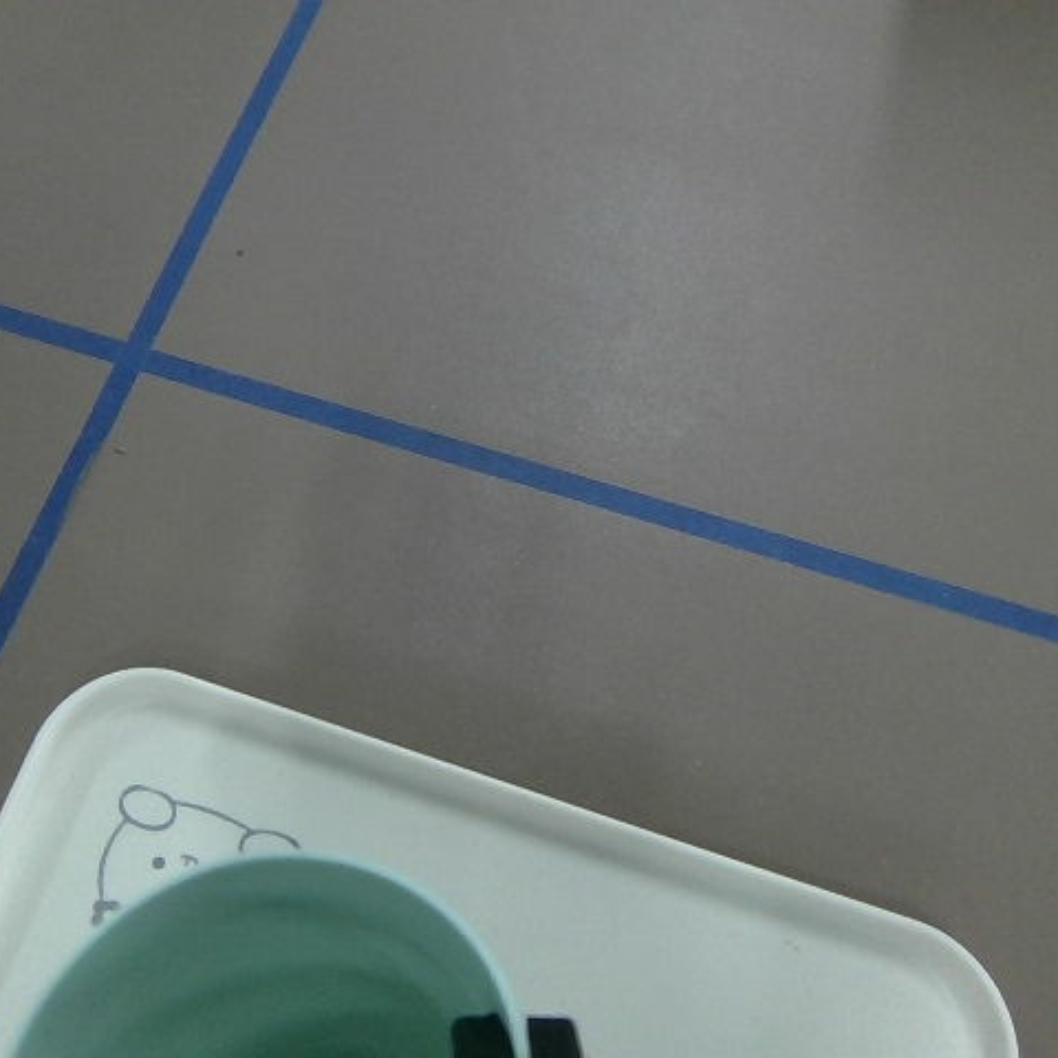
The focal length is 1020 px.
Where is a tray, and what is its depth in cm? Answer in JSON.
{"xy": [679, 948], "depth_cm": 31.2}
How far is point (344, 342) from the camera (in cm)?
39.0
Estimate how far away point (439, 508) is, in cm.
36.6
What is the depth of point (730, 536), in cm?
36.7
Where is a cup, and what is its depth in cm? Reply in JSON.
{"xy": [287, 957], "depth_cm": 21.0}
